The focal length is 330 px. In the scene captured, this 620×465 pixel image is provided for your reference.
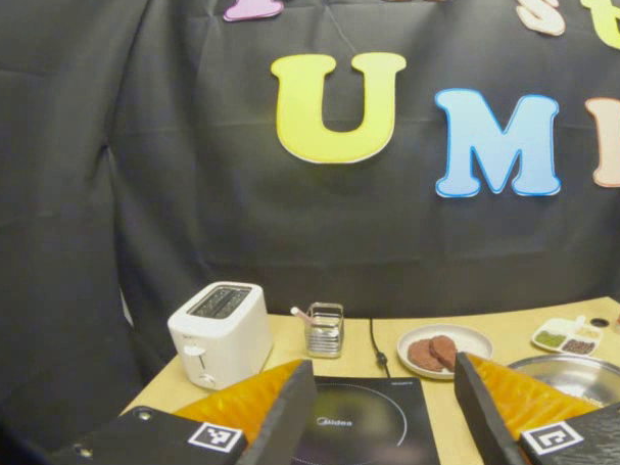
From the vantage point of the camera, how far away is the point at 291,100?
0.79 metres

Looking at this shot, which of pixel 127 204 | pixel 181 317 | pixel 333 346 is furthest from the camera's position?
pixel 127 204

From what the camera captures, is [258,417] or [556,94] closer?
[258,417]

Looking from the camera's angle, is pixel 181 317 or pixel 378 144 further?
pixel 378 144

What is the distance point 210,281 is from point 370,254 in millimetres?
481

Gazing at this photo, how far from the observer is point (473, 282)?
0.83m

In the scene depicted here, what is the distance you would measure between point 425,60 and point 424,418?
920 millimetres

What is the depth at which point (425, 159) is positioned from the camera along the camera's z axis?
77.2 centimetres

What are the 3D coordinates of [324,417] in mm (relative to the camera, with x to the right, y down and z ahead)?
(2, 351, 466)

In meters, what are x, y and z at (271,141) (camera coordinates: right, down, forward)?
(-0.109, -0.264, 0.821)

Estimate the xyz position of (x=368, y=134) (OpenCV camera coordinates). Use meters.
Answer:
(0.141, -0.280, 0.777)

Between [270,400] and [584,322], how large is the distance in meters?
0.95

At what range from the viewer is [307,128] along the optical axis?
0.80 m

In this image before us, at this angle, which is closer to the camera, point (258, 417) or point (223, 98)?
point (258, 417)

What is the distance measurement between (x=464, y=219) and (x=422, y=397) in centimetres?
53.2

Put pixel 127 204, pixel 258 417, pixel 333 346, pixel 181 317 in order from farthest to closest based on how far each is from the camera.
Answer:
pixel 127 204
pixel 333 346
pixel 181 317
pixel 258 417

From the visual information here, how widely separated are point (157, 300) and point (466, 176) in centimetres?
104.5

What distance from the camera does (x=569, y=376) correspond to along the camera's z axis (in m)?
0.43

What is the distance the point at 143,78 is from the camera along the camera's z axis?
82.9 cm

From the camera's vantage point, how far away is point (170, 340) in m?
1.04

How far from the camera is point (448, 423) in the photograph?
444 mm

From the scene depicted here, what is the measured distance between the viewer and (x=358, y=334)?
2.654ft

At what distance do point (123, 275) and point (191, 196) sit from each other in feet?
1.44
